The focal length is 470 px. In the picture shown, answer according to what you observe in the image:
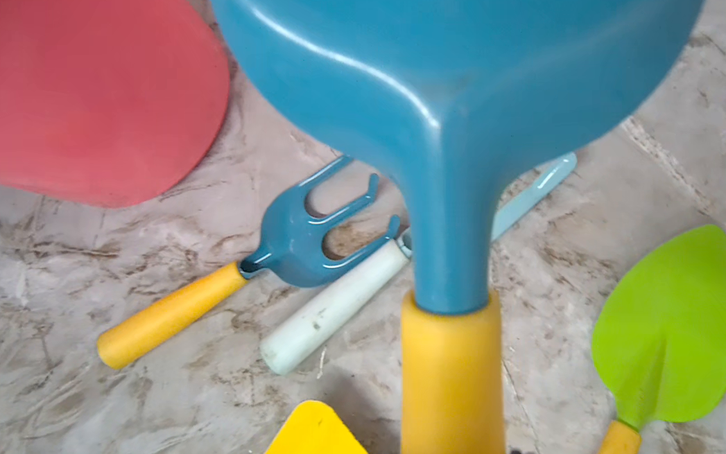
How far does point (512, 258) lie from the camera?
280 mm

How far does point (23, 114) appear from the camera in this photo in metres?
0.266

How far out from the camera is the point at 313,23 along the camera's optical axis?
0.219 feet

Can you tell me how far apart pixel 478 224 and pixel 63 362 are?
1.287 feet

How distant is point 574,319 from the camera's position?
0.847ft

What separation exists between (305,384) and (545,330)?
0.504 ft

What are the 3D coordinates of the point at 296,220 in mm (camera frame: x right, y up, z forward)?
(-42, 5, 332)

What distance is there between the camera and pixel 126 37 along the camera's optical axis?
0.286 m

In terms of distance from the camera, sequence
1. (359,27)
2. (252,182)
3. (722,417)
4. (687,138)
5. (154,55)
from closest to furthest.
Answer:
(359,27) < (722,417) < (687,138) < (154,55) < (252,182)

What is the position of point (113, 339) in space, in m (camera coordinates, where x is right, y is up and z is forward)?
(-0.155, -0.067, 0.340)

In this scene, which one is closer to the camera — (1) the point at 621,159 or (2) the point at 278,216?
(1) the point at 621,159

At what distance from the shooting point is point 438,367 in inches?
2.98

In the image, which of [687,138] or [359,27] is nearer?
[359,27]

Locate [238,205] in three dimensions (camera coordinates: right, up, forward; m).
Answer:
(-0.086, 0.015, 0.361)

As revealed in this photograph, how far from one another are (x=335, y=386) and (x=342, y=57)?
0.865 feet

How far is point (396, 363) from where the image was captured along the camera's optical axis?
0.958ft

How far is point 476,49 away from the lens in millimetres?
61

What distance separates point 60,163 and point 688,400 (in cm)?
37.4

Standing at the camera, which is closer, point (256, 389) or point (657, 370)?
point (657, 370)

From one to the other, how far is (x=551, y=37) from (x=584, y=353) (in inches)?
9.37

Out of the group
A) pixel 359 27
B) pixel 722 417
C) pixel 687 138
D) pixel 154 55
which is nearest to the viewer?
pixel 359 27

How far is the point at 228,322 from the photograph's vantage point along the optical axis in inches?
13.42

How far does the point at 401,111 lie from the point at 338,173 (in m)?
0.274
